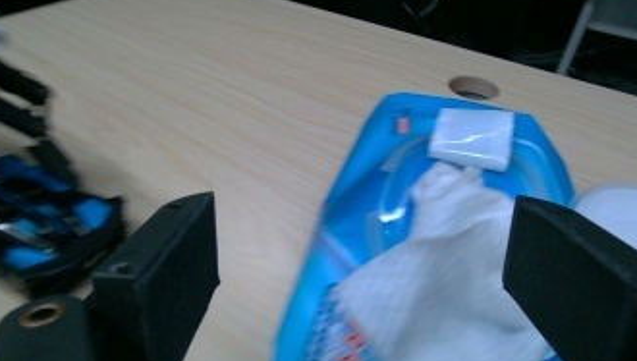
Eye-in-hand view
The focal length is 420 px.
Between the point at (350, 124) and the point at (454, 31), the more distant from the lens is the point at (454, 31).
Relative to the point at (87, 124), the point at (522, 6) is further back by 1444 mm.
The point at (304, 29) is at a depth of 492 mm.
